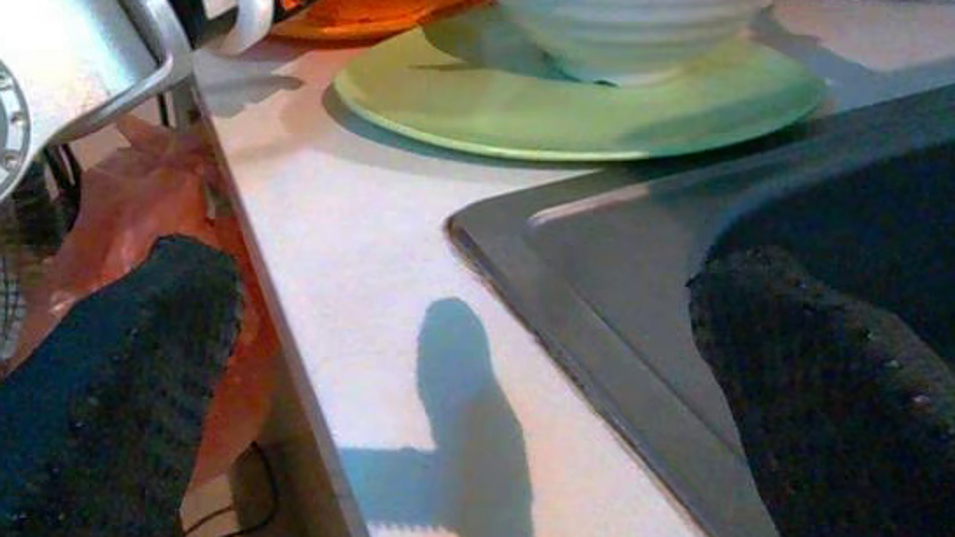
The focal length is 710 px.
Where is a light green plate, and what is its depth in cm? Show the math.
Location: (462, 84)
Opposite edges: (349, 63), (793, 121)
Span in the image = sqrt((793 - 349)^2 + (121 - 63)^2) = 448 px
True span ≈ 21.7 cm
Distance = focal length * true span / span in the image = 710 * 21.7 / 448 = 34.4 cm
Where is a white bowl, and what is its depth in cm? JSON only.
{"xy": [621, 28], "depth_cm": 31.1}
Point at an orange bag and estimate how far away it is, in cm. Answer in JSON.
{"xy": [154, 189], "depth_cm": 47.3}
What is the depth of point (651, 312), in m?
0.210
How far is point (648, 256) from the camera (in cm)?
23.5
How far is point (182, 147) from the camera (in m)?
0.508
